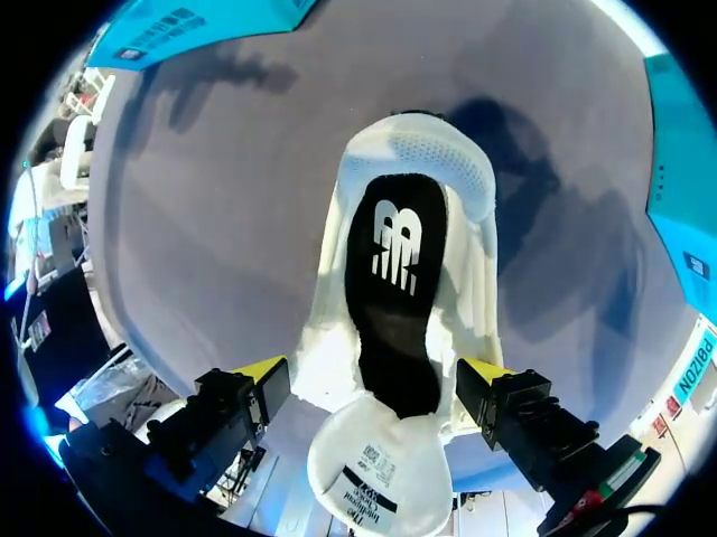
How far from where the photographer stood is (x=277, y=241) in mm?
187

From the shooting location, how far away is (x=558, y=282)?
0.552ft

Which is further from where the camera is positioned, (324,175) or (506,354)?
(506,354)

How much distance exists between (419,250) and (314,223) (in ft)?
0.290

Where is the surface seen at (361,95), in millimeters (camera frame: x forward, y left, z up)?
(138, 10, 134)

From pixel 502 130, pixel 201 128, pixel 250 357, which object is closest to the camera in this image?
pixel 502 130

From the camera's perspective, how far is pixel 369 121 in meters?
0.146

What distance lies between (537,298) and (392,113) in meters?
0.195

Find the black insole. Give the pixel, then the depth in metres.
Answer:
(396, 302), 0.152 metres

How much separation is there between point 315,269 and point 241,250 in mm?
77

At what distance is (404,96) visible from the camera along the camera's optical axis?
0.135 m

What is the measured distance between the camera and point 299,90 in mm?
139

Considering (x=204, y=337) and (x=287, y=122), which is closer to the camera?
(x=287, y=122)

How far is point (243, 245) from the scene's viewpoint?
19.2 cm

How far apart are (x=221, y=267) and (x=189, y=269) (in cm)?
5.8

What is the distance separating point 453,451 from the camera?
27.1cm

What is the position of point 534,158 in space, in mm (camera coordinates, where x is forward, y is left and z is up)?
(137, -126, 92)

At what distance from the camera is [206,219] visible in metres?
0.188
